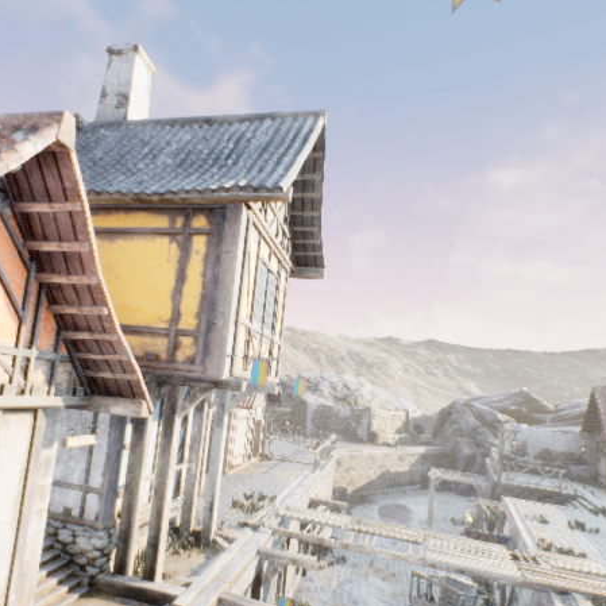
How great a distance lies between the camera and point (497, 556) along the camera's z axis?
10.6m

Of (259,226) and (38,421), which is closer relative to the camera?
(38,421)

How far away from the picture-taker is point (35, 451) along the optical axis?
5427mm

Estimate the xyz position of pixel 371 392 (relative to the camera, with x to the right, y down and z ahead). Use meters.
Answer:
(7.98, 10.69, 50.91)

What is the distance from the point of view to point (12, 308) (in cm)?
491

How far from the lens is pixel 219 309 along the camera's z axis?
7323mm

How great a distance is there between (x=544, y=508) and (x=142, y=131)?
2094 cm

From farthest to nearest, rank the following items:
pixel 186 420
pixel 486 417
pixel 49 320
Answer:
pixel 486 417, pixel 186 420, pixel 49 320

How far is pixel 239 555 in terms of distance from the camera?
9007 millimetres

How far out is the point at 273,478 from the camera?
18.2 meters

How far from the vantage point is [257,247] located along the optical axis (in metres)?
8.59

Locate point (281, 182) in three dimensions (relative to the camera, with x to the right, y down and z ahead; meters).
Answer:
(-0.38, -1.90, 7.16)

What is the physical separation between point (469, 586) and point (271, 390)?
9.07m

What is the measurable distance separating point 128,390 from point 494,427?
40119 mm

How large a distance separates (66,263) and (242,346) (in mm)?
3541

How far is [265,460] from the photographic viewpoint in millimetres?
22554

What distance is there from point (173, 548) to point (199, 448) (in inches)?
89.1

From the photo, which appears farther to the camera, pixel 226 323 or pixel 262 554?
pixel 262 554

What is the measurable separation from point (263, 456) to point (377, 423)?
18235 mm

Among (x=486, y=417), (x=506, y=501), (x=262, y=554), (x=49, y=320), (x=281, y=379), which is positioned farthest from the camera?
(x=281, y=379)

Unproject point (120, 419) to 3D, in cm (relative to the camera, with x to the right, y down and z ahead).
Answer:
(-344, 219, 773)

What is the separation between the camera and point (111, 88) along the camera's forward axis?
1146cm

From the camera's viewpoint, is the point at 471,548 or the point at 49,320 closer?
the point at 49,320
